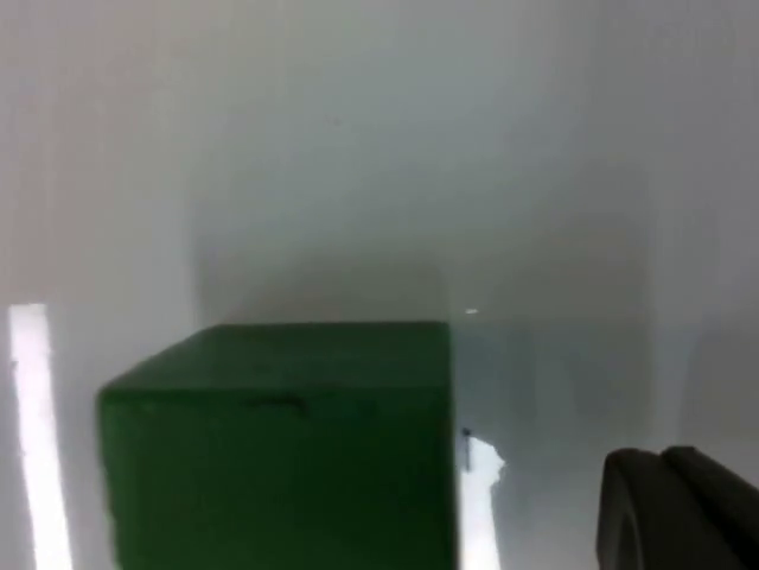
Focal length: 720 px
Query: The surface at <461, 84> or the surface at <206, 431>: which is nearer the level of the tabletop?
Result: the surface at <461, 84>
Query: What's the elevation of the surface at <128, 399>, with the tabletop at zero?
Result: 4.9 cm
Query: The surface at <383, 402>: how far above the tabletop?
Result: 4.8 cm
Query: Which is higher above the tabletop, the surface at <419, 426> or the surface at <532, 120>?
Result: the surface at <419, 426>
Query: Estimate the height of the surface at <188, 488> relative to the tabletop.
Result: 5.0 cm
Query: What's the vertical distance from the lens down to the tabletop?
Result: 14.2 cm
